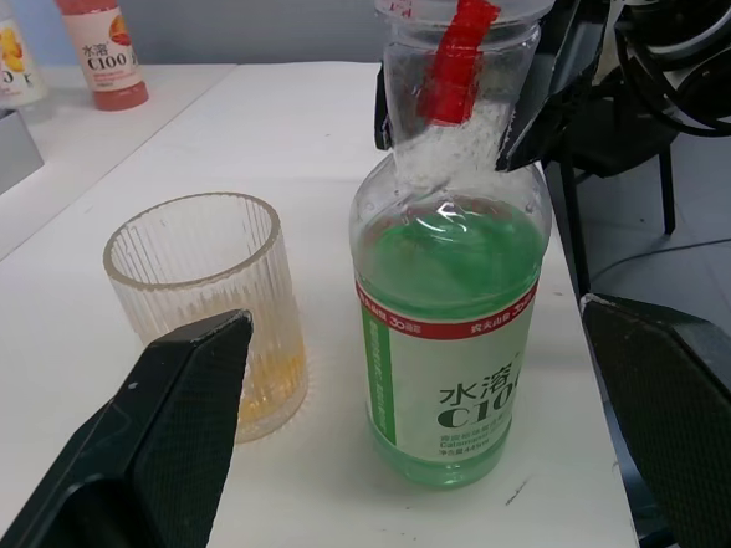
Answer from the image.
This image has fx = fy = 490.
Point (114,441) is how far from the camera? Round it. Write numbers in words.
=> Six centimetres
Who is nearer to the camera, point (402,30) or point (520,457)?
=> Point (402,30)
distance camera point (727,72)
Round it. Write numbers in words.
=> Twenty-five centimetres
